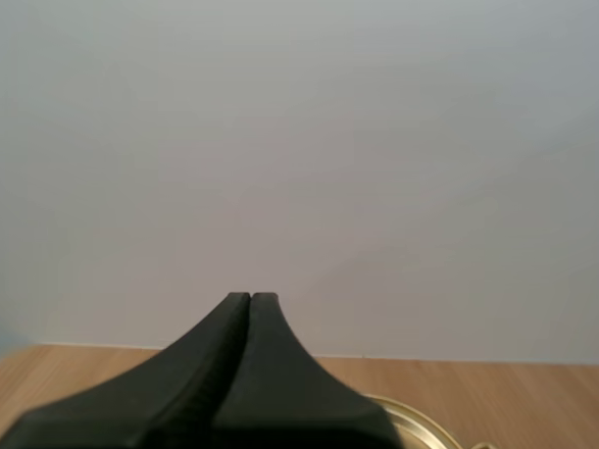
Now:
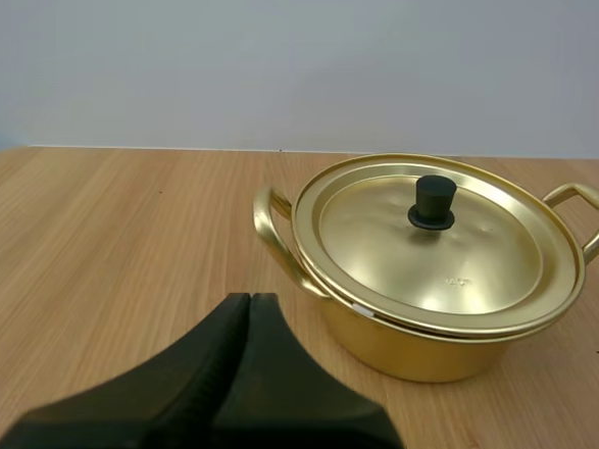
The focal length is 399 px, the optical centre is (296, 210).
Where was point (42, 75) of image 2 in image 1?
[67, 291]
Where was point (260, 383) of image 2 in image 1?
on the gripper
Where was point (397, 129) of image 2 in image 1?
[362, 338]
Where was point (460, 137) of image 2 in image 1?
[416, 345]
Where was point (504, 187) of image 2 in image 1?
[439, 434]
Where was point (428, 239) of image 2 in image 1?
out of view
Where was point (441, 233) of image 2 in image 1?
out of view
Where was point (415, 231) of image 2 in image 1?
out of view
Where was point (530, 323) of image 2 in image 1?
out of view
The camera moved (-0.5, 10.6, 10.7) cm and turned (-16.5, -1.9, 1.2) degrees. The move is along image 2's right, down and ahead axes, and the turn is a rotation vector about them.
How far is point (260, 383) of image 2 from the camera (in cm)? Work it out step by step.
Same point in image 1: it moves with the camera, so can't triangulate
Depth by eye ≈ 6.7 cm
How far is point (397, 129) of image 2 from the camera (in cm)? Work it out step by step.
Same point in image 1: (362, 338)
Lens distortion: small
Corrected for the turn = (362, 338) rotated by (16.5, 1.9, -1.2) degrees = (374, 218)
Shift in y = 218 − 129 = 89 px
Pixels from centre = 218 − 210 = 8 px
Depth = (focal length × move down − pixels from centre × move ahead) / shift = (399 × 10.6 − 8 × 10.7) / 89 = (4229.4 − 85.6) / 89 = 4143.8 / 89 = 46.6 cm
